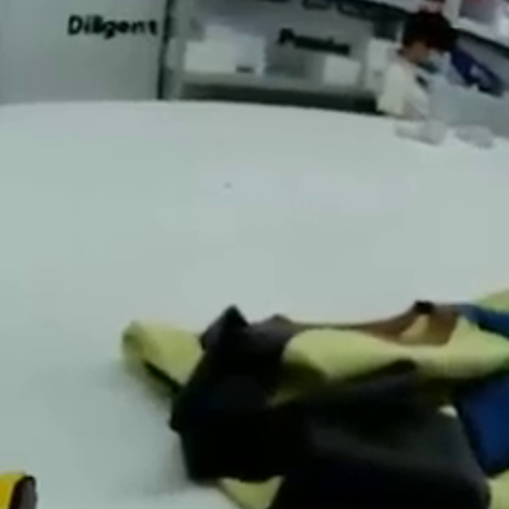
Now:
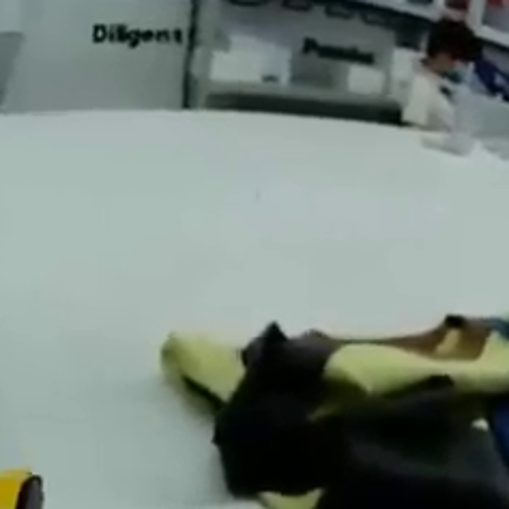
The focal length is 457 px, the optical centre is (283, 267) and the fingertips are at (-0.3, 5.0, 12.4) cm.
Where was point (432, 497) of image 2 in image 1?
[396, 484]
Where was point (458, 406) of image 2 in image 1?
[423, 392]
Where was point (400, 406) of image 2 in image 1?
[363, 391]
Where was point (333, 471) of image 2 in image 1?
[294, 458]
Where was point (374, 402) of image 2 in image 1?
[335, 387]
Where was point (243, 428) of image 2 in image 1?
[200, 413]
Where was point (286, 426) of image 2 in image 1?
[245, 411]
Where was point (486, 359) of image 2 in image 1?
[454, 345]
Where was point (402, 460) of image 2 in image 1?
[364, 446]
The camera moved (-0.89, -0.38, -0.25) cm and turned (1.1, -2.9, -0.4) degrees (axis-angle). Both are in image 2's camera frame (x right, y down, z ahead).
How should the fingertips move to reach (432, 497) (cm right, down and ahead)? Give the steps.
Same point in image 1: (396, 484)
Lens distortion: too large to triangulate
Depth by eye ≈ 16.7 cm
Right of the camera ≈ 6.3 cm
Down from the camera ≈ 9.6 cm
Offset = (right, down, depth) − fingertips = (6.3, 9.6, 16.7) − (-0.3, 5.0, 12.4) = (6.6, 4.6, 4.3) cm
Is that point where the fingertips would close? no
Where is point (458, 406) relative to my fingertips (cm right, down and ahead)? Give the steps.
Same point in image 1: (423, 392)
Lens distortion: too large to triangulate
Depth by eye ≈ 23.0 cm
Right of the camera ≈ 9.7 cm
Down from the camera ≈ 7.7 cm
Offset = (right, down, depth) − fingertips = (9.7, 7.7, 23.0) − (-0.3, 5.0, 12.4) = (10.0, 2.7, 10.6) cm
Is that point where the fingertips would close? no
